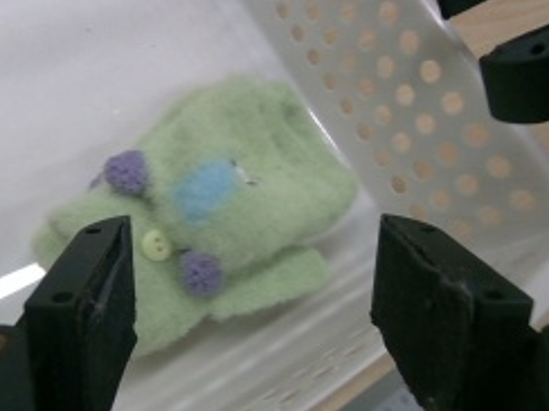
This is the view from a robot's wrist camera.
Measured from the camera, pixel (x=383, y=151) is 0.237 m away.
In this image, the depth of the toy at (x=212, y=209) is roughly 0.164 m.
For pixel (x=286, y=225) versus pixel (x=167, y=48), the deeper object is pixel (x=167, y=48).
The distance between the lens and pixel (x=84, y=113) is 0.215 m.
